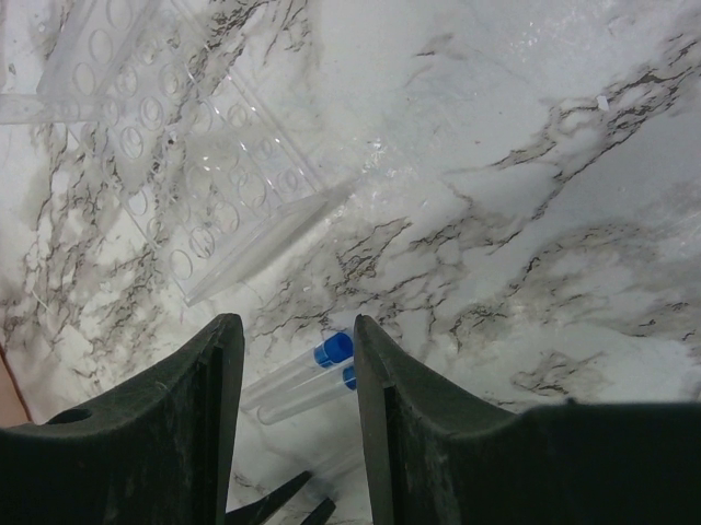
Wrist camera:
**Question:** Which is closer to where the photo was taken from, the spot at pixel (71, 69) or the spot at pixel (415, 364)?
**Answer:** the spot at pixel (415, 364)

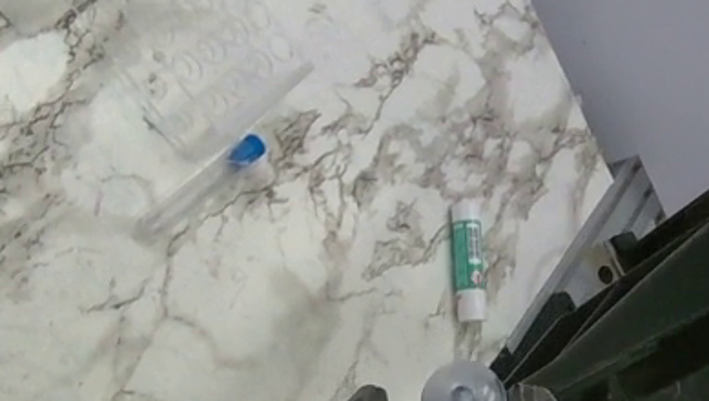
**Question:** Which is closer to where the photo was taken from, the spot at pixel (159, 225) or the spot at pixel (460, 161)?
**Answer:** the spot at pixel (159, 225)

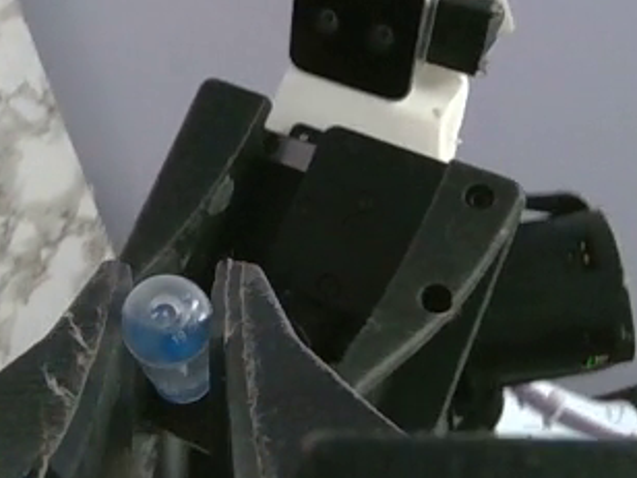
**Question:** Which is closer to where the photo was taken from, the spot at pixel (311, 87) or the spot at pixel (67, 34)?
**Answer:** the spot at pixel (311, 87)

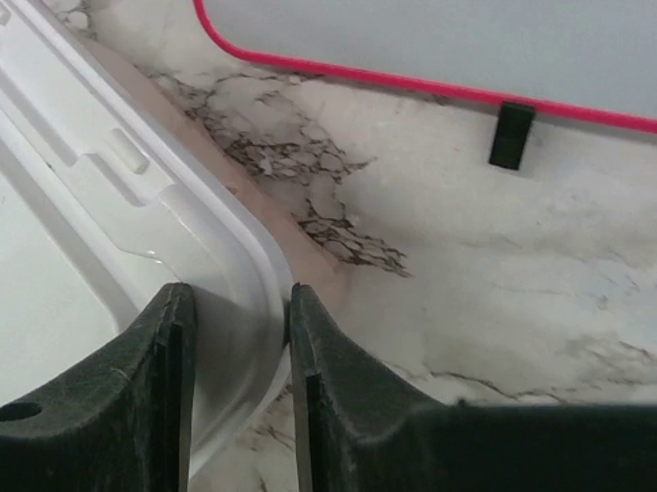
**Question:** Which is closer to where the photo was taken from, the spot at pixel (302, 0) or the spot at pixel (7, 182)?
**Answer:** the spot at pixel (7, 182)

